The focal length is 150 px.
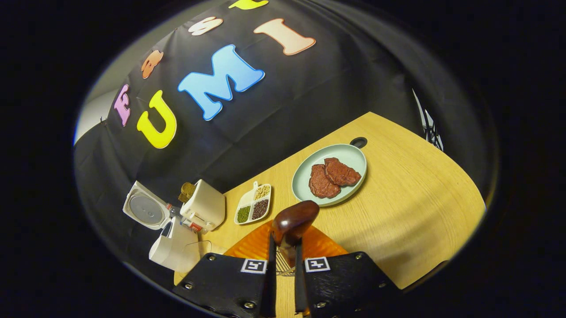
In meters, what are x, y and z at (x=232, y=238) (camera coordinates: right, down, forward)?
(-0.168, 0.288, 0.382)

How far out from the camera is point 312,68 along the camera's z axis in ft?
1.398

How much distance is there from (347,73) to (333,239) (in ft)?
2.047

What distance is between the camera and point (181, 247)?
0.299 m

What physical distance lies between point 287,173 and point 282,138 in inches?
8.04

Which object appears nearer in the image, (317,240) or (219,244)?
(317,240)

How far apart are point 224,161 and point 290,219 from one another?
2.163ft

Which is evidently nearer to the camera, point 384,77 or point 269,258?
point 269,258

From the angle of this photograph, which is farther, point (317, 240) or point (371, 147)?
point (371, 147)

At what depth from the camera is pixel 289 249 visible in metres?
0.096

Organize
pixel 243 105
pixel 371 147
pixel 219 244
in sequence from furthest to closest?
pixel 243 105, pixel 219 244, pixel 371 147

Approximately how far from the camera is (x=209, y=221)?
449 mm

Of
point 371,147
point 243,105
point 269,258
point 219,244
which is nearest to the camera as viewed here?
point 269,258

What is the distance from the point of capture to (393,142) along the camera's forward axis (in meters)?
0.275

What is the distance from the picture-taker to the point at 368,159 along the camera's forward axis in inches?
11.84

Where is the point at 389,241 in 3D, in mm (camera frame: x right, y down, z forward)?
(168, 144, 142)

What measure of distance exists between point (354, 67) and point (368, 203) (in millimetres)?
566

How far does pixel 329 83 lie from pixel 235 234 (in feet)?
2.338

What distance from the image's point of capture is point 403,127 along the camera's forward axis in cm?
27.8

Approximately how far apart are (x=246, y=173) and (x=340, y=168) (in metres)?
0.520

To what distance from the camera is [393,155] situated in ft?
0.829

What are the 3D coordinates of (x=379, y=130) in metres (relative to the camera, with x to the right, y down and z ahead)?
(0.280, -0.102, 0.337)

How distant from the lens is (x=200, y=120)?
55.5 centimetres
